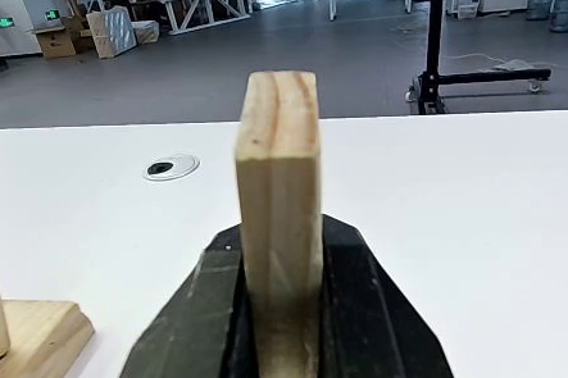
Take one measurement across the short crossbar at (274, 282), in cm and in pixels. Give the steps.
Real size ≈ 1.3 cm
Endpoints: (246, 283), (320, 282)
Size in the image = √((320 − 246)² + (283 − 282)²) = 74 px
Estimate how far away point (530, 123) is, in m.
0.378
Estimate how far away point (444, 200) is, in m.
0.293
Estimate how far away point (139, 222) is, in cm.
32.3
